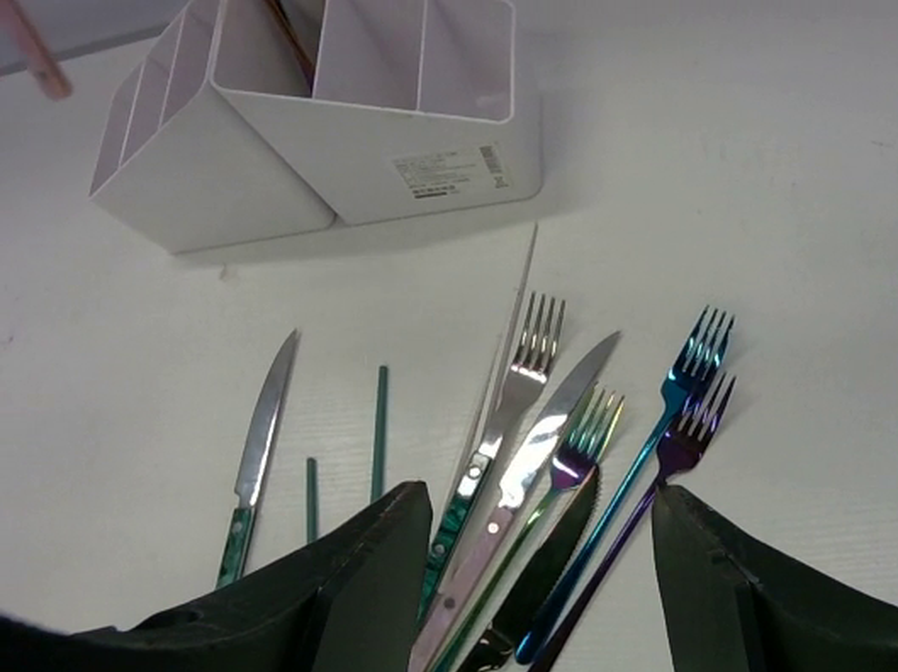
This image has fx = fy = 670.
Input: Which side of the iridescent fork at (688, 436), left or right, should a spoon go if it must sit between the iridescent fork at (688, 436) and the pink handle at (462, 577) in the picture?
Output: left
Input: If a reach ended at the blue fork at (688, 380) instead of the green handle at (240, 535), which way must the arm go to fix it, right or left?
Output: left
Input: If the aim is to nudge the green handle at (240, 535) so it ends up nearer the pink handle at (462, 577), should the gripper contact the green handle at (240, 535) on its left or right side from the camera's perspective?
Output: left
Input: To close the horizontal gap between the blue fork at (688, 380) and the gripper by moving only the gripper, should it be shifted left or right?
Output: right
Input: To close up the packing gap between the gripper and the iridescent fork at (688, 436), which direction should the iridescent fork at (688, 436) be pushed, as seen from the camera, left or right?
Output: left
